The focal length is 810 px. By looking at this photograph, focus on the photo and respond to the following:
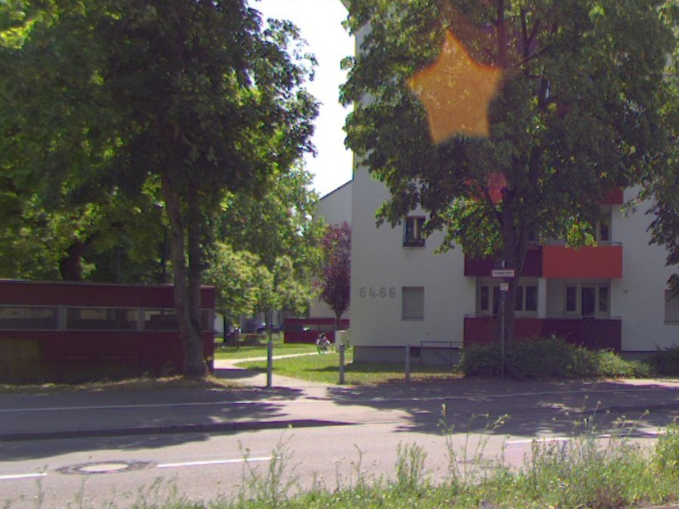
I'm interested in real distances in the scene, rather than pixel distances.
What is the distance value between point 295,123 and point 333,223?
40.9 m

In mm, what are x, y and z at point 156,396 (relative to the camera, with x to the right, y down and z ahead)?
(-2640, 2043, 12729)

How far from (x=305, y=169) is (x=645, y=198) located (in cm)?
4316

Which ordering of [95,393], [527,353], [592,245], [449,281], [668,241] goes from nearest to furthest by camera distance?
1. [95,393]
2. [527,353]
3. [668,241]
4. [592,245]
5. [449,281]

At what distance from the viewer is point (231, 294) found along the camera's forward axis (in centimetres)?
4692

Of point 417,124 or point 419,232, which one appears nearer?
point 417,124

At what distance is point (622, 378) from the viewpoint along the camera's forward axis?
16704mm

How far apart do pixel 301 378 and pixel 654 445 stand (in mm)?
9996

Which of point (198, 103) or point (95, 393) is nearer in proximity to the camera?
point (95, 393)

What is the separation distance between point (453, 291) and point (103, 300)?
14538 millimetres

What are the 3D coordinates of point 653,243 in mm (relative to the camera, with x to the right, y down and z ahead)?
(11657, -475, 28628)

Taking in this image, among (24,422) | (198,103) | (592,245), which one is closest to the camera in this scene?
(24,422)

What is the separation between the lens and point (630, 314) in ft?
94.2

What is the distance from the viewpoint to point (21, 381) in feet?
47.0

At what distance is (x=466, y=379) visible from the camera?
16272 millimetres

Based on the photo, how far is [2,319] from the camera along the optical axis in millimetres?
19108

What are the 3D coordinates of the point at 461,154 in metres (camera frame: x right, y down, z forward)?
(2.86, -2.23, 18.73)

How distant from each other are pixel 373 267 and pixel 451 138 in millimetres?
13957

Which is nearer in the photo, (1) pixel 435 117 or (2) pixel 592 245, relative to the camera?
(1) pixel 435 117

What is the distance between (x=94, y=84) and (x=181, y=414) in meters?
8.56

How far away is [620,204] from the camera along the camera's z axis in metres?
29.1

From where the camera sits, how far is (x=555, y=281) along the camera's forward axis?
98.9ft

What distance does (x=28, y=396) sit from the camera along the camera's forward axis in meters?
12.5
